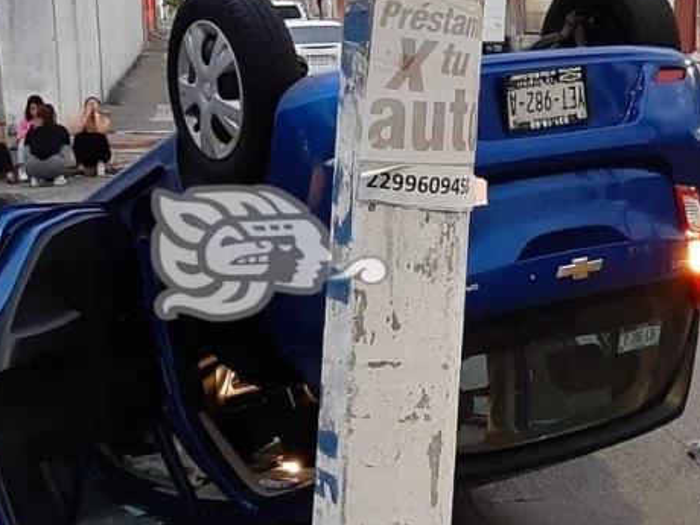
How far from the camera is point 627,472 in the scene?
4880mm

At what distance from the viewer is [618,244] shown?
344 centimetres

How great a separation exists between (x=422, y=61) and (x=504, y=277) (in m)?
1.08

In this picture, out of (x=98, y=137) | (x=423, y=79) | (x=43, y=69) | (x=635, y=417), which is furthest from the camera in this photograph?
(x=43, y=69)

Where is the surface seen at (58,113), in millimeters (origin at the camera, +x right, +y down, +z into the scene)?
(-4396, -2253, 18259)

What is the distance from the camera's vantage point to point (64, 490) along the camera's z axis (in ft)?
12.3

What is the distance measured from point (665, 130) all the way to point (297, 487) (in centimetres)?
149

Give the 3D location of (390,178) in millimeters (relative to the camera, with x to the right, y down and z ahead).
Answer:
(76, -158, 2323)

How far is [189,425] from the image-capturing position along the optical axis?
367cm

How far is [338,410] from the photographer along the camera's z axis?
242 cm

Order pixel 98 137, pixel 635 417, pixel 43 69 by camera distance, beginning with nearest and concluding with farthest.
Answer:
1. pixel 635 417
2. pixel 98 137
3. pixel 43 69

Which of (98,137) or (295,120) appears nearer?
(295,120)

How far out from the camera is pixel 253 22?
3299mm

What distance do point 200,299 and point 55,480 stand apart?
73cm

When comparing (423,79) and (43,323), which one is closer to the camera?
(423,79)

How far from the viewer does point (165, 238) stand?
3656 mm

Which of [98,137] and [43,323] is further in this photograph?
[98,137]

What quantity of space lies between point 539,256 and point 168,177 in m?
1.18

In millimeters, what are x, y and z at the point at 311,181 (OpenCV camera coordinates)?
(-102, -211, 3202)

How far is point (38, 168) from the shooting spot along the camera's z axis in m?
13.3

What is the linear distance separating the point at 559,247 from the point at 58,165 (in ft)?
35.3

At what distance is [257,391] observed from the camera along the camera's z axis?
4.10 metres

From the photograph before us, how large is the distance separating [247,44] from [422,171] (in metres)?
1.13
